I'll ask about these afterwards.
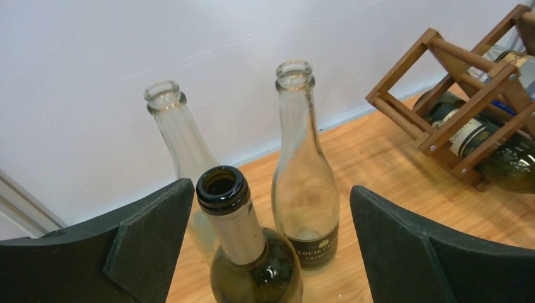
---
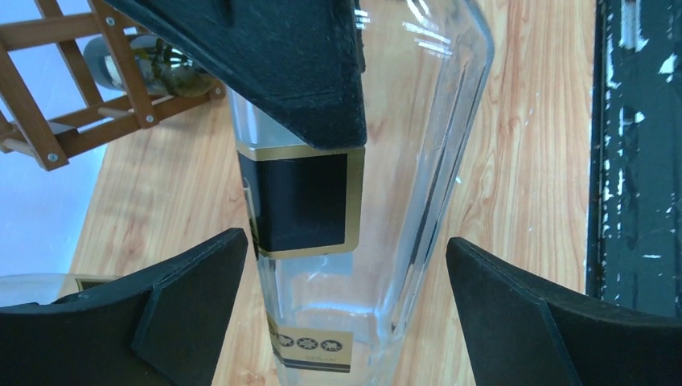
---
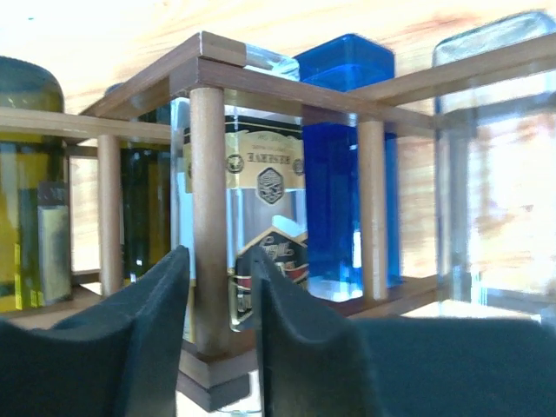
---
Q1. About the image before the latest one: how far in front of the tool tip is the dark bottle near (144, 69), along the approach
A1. about 289 mm

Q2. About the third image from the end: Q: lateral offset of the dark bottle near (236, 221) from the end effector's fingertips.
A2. left 19 mm

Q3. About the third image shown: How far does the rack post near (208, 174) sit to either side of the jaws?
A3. left 4 mm

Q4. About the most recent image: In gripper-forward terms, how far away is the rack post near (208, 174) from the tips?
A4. about 16 mm

